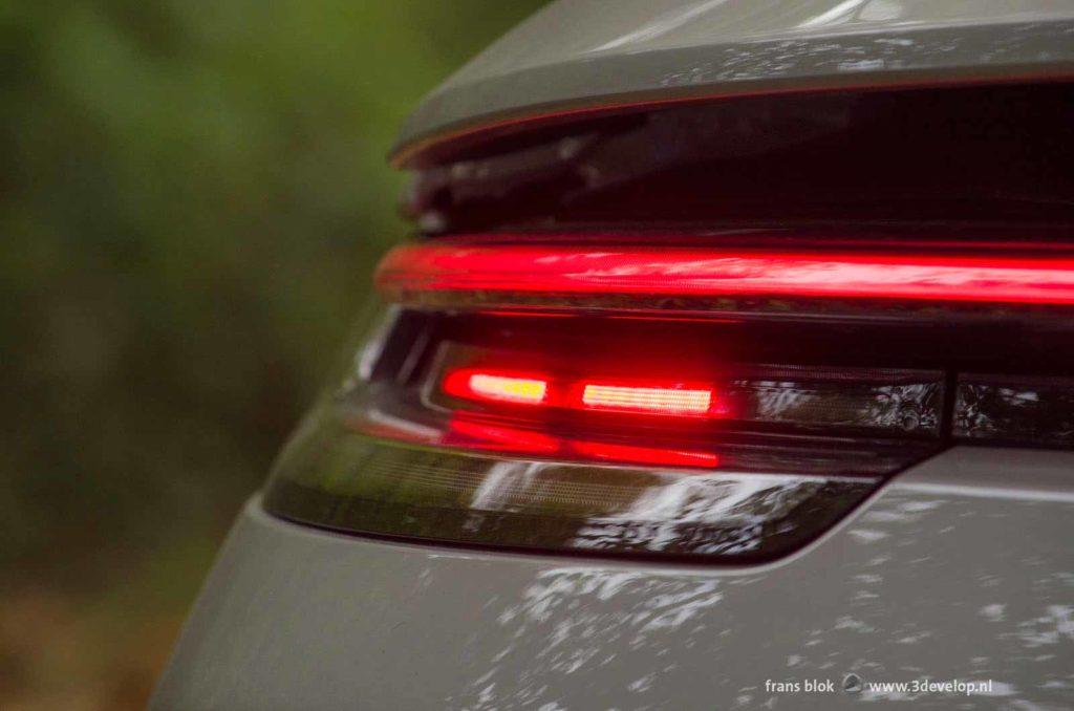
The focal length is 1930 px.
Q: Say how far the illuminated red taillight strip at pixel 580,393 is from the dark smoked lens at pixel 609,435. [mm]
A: 35 millimetres
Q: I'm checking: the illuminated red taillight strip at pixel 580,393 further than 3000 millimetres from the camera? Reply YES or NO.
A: NO
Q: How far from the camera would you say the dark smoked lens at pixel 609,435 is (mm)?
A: 1158 millimetres
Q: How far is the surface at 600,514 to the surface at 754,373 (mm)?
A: 124 millimetres
